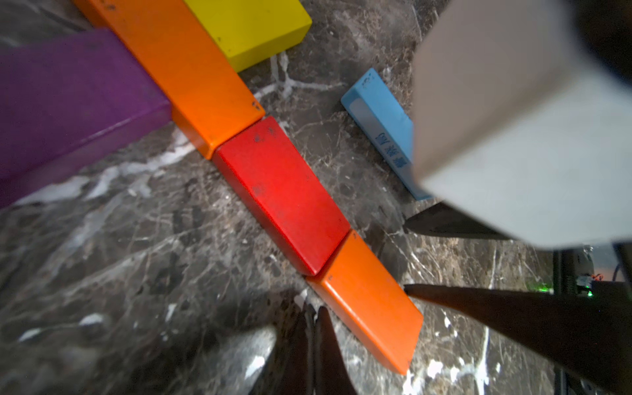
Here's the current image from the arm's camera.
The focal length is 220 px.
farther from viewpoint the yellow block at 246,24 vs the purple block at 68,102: the yellow block
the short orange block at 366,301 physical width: 3.2cm
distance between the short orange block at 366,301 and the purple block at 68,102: 12.3cm
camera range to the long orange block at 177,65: 8.1cm
